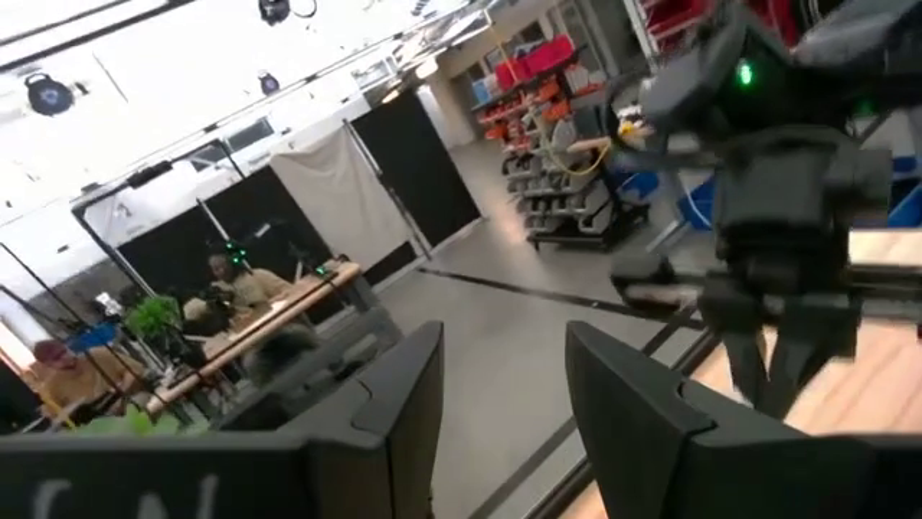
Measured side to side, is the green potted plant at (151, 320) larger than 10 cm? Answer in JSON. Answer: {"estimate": true}
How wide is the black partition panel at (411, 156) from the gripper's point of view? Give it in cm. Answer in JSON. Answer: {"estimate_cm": 71.2}
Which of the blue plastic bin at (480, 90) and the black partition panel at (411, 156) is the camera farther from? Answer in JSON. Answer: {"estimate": "black partition panel"}
